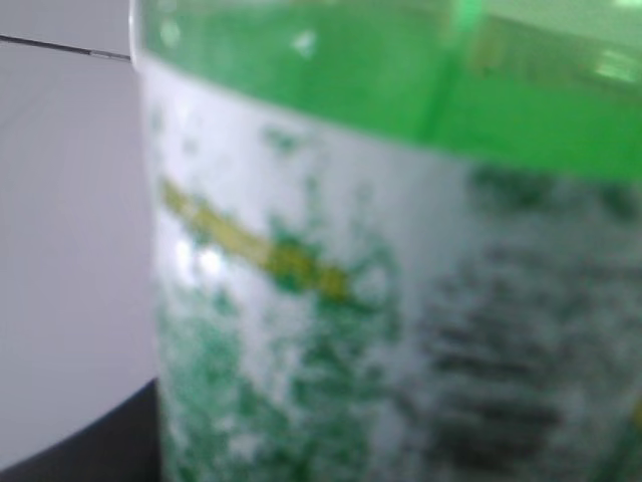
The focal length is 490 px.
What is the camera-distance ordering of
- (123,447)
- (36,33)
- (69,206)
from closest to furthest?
(123,447)
(36,33)
(69,206)

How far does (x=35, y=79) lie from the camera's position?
1.092ft

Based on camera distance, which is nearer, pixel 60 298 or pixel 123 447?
pixel 123 447

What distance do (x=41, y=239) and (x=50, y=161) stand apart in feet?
0.197

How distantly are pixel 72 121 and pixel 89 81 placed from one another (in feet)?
0.098

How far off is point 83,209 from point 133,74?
106 mm

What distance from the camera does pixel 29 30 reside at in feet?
1.066

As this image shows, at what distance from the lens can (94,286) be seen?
38.6 centimetres

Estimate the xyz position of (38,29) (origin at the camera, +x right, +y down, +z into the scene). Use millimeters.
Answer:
(-187, -129, 326)

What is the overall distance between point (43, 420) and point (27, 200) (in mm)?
184

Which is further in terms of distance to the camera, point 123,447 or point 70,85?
point 70,85

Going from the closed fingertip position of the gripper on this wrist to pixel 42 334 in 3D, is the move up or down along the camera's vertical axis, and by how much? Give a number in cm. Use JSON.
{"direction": "down", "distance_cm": 5.2}

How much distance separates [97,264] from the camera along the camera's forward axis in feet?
1.252

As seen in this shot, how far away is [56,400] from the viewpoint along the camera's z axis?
405mm

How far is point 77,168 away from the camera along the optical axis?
0.356 metres

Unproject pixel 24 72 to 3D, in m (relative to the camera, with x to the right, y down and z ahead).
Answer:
(-0.199, -0.102, 0.331)

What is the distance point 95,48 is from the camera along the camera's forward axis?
1.094 ft

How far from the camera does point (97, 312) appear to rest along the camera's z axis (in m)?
0.394

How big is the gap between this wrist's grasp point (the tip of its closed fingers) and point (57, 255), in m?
0.323

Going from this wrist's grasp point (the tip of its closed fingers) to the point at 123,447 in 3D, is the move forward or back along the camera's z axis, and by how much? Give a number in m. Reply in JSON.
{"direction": "back", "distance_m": 0.052}

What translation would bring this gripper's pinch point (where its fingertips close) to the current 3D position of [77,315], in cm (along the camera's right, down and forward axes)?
(-19.6, 3.8, 27.1)

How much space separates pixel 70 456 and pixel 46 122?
33.3 cm

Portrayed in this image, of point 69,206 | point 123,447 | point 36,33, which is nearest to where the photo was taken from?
point 123,447

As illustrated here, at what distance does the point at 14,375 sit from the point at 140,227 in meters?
0.157

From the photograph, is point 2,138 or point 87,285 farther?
point 87,285

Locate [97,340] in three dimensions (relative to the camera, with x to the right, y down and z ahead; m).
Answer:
(-0.183, 0.093, 0.402)

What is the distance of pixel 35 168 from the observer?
349 millimetres
